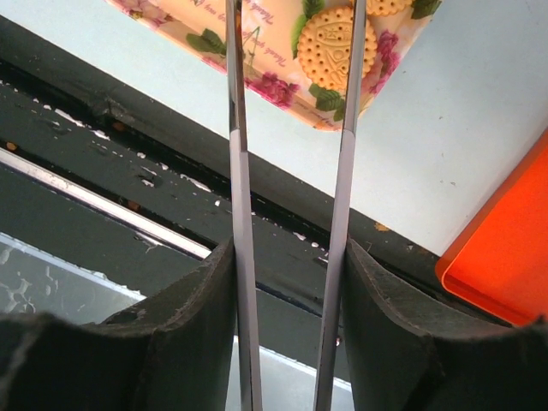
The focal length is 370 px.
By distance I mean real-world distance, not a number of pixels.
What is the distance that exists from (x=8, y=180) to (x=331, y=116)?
243 mm

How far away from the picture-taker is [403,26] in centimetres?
21.9

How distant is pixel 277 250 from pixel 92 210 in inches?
5.77

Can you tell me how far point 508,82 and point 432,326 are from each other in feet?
0.77

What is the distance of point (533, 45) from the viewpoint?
225mm

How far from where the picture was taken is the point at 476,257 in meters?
0.29

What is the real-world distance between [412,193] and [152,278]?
0.22 m

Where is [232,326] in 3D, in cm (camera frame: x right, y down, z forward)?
(-1.4, 4.3, 13.1)

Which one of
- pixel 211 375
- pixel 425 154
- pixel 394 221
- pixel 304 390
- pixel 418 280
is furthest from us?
pixel 304 390

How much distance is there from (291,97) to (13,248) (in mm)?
256

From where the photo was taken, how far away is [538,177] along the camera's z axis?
0.26 meters

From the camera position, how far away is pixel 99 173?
280 millimetres

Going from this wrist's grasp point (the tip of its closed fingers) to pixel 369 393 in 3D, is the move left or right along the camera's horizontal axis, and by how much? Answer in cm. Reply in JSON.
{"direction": "right", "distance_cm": 1.8}

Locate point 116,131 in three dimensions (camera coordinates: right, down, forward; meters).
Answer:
(-0.114, -0.054, 0.274)

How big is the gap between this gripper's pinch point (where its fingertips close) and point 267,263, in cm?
15.9

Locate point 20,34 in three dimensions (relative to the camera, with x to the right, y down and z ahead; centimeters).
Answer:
(-16.4, -11.1, 24.7)

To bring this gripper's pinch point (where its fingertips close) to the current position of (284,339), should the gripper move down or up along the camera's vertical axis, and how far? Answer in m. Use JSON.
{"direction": "down", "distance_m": 0.105}

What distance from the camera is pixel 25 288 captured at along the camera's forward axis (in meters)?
0.33

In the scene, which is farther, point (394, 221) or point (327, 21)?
point (394, 221)

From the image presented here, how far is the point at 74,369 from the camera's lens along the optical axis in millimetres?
43

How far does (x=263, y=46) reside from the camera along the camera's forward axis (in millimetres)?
233

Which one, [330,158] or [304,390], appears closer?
[330,158]

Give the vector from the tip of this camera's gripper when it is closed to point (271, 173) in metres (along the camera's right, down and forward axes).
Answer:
(-0.009, -0.041, 0.129)

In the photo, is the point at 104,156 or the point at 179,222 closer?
the point at 104,156

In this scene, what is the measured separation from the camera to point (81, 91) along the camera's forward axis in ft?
0.86

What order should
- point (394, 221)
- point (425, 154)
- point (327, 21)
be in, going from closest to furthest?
1. point (327, 21)
2. point (425, 154)
3. point (394, 221)

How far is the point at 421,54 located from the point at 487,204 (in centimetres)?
12.5
